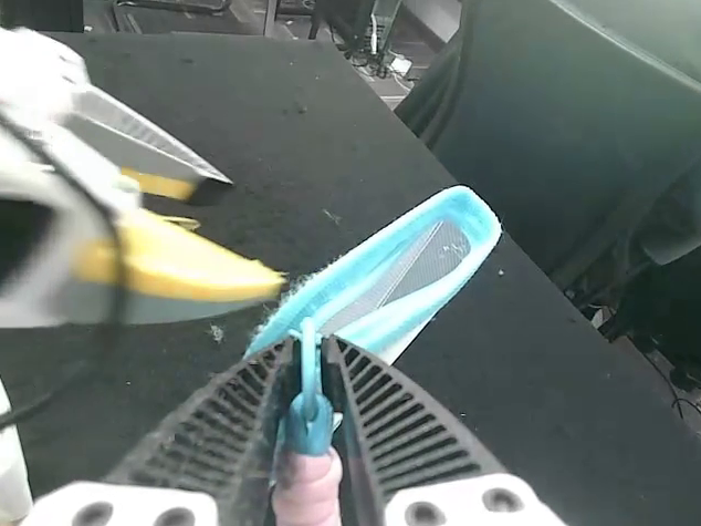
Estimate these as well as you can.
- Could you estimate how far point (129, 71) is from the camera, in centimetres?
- Approximately 52.9 centimetres.
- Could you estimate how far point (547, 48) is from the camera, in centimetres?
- Approximately 70.1 centimetres.
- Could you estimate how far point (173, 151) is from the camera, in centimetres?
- Approximately 18.5 centimetres.
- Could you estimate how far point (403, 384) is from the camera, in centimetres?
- Approximately 10.6 centimetres.
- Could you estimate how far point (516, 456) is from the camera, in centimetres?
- Approximately 38.4 centimetres.
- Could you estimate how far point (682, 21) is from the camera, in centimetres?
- Approximately 71.6 centimetres.
